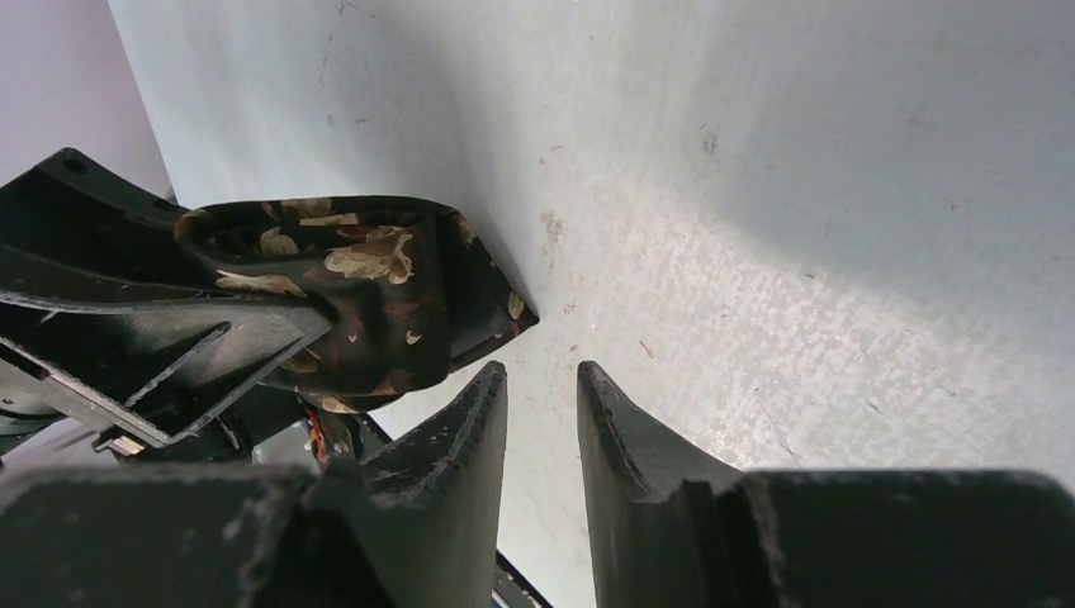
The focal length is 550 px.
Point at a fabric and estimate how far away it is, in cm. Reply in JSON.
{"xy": [345, 252], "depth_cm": 19.0}
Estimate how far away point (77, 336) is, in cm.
19.1
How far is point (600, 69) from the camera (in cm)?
16.0
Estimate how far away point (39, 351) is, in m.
0.182
